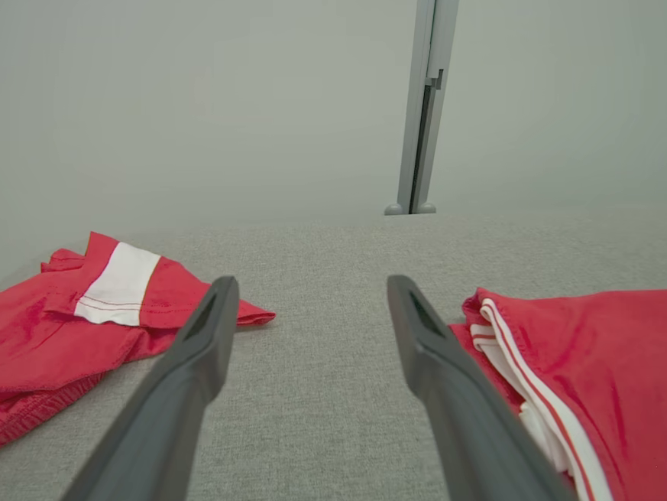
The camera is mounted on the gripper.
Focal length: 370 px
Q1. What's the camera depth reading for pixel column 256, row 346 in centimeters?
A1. 27.0 cm

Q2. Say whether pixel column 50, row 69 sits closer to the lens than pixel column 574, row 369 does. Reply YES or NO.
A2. NO

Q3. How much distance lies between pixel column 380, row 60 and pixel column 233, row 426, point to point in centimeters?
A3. 65.7 cm

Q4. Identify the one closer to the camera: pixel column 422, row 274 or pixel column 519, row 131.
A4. pixel column 422, row 274

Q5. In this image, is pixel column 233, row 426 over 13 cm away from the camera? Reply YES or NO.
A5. YES

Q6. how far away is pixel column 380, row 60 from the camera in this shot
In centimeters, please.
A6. 67.7 cm

